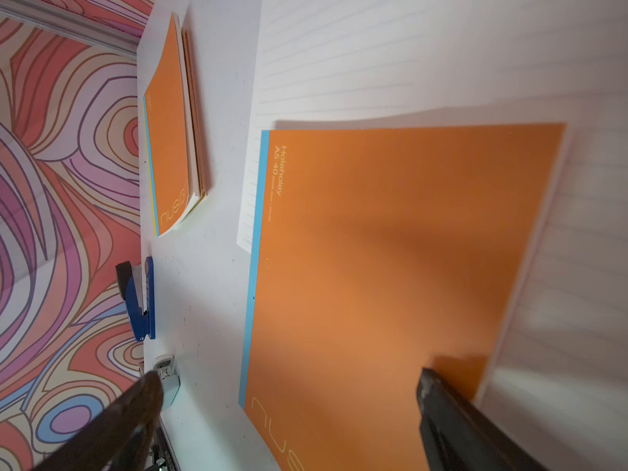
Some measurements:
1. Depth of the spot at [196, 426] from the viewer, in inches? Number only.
13.0
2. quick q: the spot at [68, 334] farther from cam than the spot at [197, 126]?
Yes
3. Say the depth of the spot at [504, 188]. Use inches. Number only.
3.5
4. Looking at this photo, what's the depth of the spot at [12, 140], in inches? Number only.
18.6
